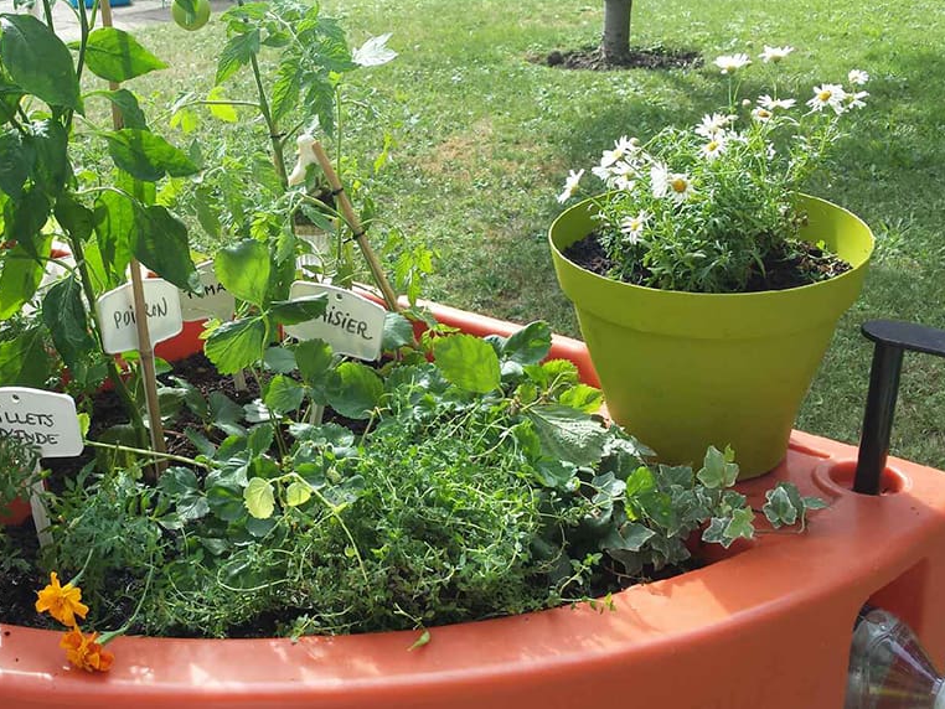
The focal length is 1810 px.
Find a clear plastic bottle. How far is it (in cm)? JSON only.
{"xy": [894, 669], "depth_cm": 116.1}
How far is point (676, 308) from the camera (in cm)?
121.0
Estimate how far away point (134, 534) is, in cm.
119.7
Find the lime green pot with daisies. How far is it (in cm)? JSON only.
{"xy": [716, 270], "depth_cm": 125.7}
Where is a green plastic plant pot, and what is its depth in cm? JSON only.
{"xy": [711, 345], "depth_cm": 122.0}
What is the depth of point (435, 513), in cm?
114.1
